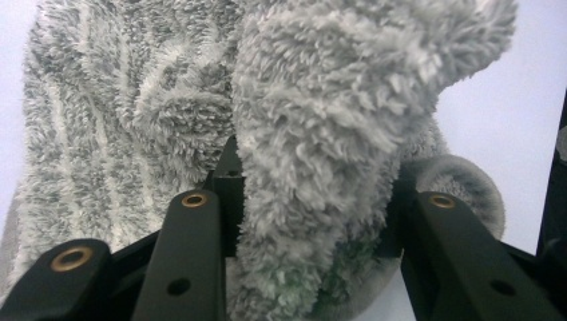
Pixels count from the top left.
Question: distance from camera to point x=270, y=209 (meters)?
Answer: 0.073 m

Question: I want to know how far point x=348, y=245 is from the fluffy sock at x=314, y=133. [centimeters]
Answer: 3.4 cm

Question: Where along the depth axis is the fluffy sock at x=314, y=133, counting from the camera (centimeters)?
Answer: 6.8 cm

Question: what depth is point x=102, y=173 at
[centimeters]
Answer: 12.6 cm

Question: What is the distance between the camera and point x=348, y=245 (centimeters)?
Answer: 8.0 cm

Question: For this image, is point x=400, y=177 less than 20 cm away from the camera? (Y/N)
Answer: Y

